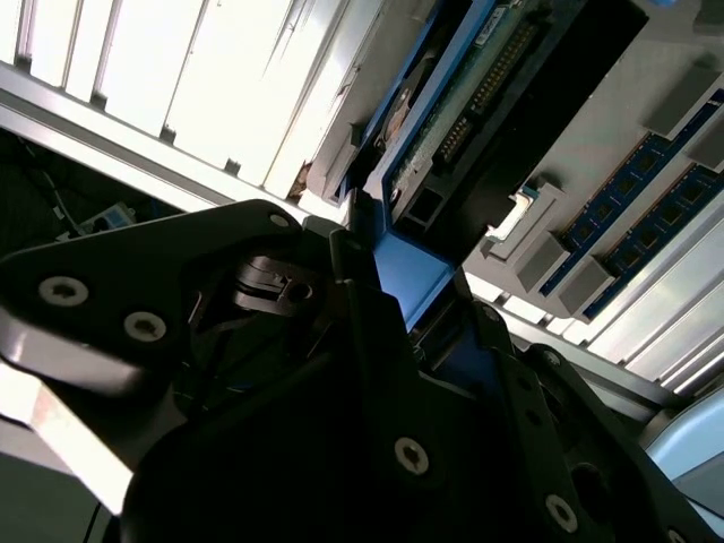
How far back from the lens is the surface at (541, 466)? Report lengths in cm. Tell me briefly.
The surface at (541, 466) appears at a camera distance of 7 centimetres.
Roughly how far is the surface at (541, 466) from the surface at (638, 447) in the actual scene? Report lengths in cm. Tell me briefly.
The distance separating the surface at (541, 466) and the surface at (638, 447) is roughly 4 centimetres.
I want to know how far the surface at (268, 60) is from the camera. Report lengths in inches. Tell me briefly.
The camera sees the surface at (268, 60) at a depth of 9 inches.
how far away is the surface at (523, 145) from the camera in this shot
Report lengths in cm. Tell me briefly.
The range from the camera to the surface at (523, 145) is 10 centimetres.
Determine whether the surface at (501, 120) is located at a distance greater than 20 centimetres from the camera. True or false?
false
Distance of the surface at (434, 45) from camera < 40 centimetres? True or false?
true
